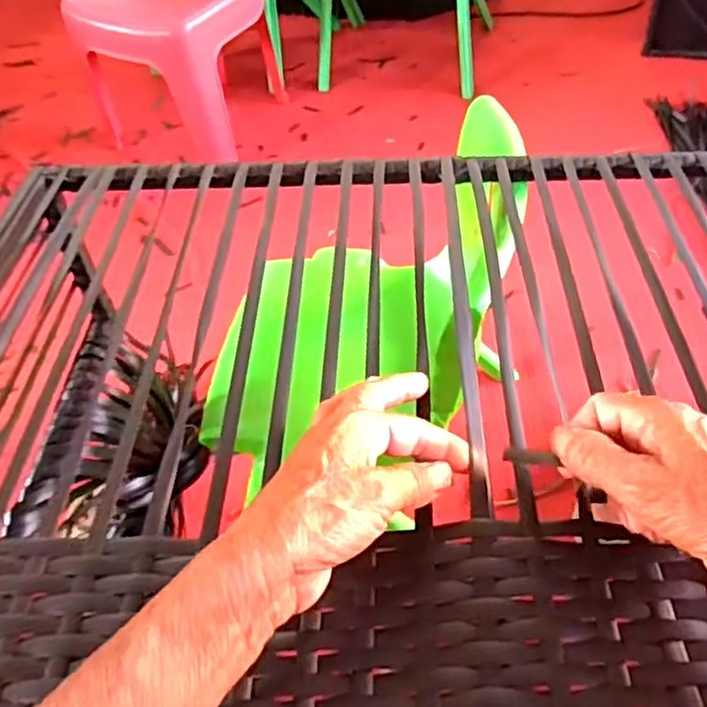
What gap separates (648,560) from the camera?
13.06 inches

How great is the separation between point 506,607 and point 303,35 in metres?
1.749

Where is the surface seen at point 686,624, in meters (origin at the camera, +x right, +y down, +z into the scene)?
(0.146, 0.118, 0.309)

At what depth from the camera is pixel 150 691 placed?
0.258 m

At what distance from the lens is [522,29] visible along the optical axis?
1.672 m

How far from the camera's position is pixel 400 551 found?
34.1 cm

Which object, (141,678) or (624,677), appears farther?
(624,677)

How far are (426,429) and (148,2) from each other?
1.396 metres

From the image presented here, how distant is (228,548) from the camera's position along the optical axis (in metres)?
0.276

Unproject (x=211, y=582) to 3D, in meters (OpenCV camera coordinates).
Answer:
(-0.051, 0.082, 0.269)

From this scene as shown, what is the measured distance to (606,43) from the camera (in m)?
1.617

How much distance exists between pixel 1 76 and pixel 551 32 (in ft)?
4.624

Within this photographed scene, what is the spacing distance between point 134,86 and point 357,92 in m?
0.503

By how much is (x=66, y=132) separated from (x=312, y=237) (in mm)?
930

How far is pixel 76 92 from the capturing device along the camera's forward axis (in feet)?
5.575

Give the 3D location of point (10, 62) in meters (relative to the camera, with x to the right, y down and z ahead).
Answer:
(-0.905, -0.773, 1.869)

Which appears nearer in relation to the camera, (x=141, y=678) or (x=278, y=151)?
(x=141, y=678)

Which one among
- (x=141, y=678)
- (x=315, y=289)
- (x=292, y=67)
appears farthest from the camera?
(x=292, y=67)

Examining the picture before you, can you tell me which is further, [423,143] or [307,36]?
[307,36]

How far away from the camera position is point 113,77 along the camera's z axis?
1.527 metres

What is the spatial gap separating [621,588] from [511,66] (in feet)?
4.845

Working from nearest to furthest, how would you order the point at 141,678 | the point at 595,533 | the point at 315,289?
the point at 141,678, the point at 595,533, the point at 315,289

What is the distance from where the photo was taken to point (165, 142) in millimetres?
1636
